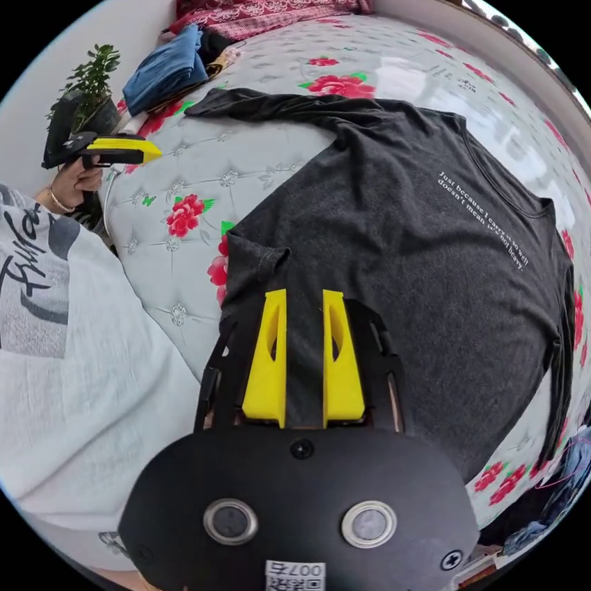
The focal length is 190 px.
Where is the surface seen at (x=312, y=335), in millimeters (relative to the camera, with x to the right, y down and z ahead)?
(17, 41, 197)

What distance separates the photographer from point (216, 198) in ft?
0.798

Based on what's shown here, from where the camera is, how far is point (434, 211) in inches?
7.63

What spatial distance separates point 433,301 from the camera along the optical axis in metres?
0.187

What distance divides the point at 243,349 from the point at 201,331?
0.173m

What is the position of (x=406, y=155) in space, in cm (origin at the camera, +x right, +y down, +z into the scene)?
(15.1, -19.2, 19.9)

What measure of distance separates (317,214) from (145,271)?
0.891ft

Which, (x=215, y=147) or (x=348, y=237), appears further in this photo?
(x=215, y=147)

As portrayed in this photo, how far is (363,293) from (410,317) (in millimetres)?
61

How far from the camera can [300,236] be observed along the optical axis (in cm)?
21.0

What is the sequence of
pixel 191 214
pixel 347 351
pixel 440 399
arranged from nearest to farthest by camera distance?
pixel 347 351 < pixel 440 399 < pixel 191 214

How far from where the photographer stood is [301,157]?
0.744 ft

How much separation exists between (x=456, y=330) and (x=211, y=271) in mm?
311

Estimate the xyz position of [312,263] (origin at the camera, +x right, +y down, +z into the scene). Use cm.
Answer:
(1.8, -3.4, 20.5)

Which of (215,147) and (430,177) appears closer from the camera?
(430,177)

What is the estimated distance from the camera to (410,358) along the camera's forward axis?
0.623 ft

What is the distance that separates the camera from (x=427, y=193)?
19.5 cm

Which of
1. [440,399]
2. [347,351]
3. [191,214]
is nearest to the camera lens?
[347,351]

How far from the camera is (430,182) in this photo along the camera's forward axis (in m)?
0.195

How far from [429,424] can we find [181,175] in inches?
21.10

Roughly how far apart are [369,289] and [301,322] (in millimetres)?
80

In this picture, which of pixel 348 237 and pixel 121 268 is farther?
pixel 121 268

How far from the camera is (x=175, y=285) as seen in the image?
23.9 cm
